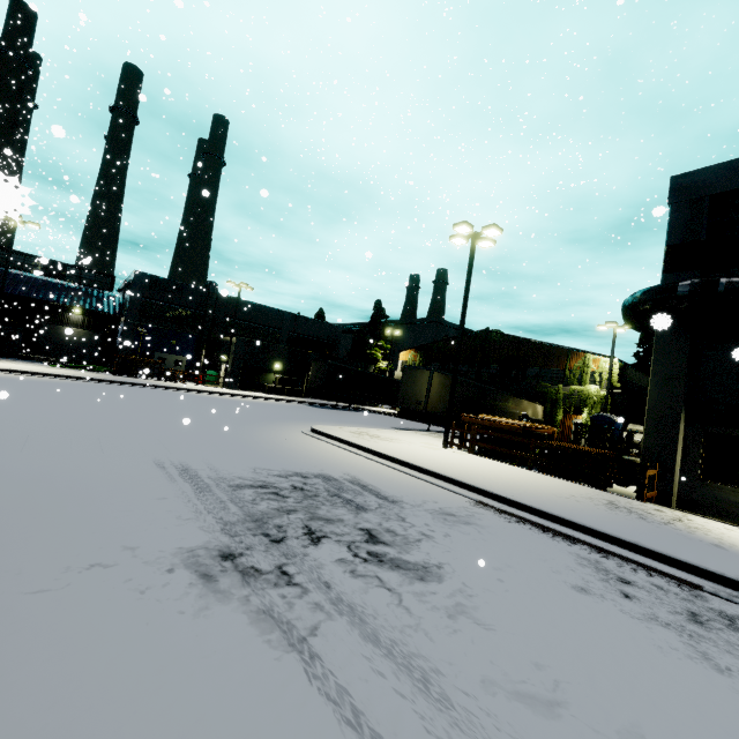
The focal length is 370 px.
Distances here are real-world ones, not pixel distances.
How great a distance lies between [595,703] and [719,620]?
11.3 feet

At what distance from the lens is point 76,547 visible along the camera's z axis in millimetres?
4391

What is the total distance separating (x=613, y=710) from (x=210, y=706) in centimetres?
329

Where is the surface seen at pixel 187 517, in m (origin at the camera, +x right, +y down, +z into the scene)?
(-2.81, 2.29, 5.70)

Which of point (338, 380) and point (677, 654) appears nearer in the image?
point (677, 654)

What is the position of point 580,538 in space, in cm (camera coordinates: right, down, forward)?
(422, 339, 740)

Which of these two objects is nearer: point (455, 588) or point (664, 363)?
point (455, 588)

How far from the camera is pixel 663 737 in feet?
9.75

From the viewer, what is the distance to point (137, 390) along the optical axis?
23375 millimetres

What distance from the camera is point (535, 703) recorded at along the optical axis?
3.09 m

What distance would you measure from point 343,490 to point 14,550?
5.55 meters

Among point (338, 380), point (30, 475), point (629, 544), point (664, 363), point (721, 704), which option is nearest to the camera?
point (721, 704)

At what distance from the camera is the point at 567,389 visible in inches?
1220

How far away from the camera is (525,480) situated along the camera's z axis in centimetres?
1165

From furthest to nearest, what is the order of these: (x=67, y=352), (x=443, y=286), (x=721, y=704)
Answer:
(x=443, y=286) → (x=67, y=352) → (x=721, y=704)

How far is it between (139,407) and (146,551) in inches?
558

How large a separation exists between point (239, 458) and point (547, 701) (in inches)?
332

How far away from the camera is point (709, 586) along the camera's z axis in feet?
19.7

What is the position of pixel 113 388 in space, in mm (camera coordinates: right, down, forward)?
(-15596, 1162, 22531)

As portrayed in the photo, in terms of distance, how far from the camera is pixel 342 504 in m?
7.49

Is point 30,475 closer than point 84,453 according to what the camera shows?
Yes

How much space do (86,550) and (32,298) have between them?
129ft

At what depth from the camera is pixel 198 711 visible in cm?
257
